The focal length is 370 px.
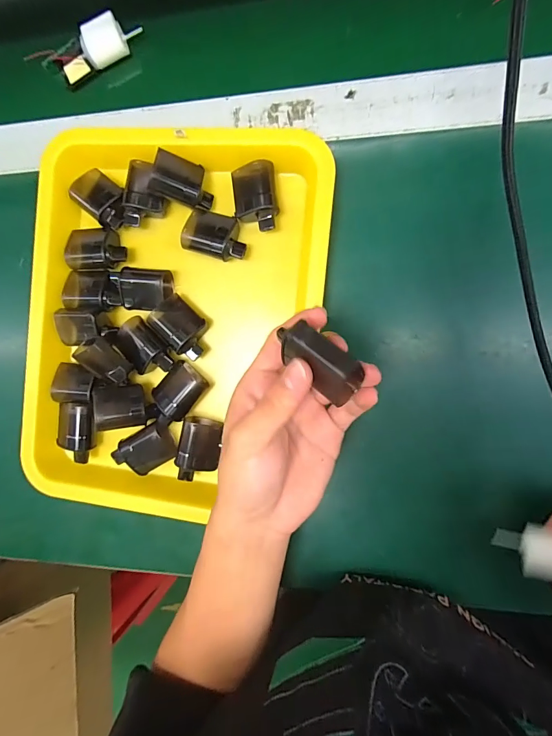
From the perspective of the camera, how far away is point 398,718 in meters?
0.239

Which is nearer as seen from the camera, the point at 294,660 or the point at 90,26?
the point at 294,660

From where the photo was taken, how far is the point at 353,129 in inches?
12.03

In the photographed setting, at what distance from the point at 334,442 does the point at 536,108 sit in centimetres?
30.8

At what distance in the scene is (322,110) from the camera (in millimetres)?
308

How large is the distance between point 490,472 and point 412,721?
0.570 ft

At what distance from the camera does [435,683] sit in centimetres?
26.6

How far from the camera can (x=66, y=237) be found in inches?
13.18

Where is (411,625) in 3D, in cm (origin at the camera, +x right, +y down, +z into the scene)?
(10.0, 18.9, 28.7)

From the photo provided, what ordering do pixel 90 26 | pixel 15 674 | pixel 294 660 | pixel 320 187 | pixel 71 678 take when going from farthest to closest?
pixel 71 678
pixel 15 674
pixel 90 26
pixel 320 187
pixel 294 660

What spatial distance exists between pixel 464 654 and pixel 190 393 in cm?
28.6

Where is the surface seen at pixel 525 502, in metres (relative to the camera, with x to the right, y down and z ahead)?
(0.191, 0.102, 0.294)

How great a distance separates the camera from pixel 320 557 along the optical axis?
34.1 centimetres

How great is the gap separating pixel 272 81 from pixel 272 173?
77.7 cm

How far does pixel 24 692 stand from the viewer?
0.380 meters

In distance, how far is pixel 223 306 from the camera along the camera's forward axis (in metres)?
0.332

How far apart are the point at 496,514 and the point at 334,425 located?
17.0 cm

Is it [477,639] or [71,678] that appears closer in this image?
[477,639]

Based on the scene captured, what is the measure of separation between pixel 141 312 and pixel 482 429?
1.023ft

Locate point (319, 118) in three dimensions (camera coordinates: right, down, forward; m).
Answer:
(0.037, -0.219, 0.309)

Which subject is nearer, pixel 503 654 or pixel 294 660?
pixel 294 660

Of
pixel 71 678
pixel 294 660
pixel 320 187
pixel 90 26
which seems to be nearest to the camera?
pixel 294 660

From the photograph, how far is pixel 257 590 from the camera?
26.5 centimetres
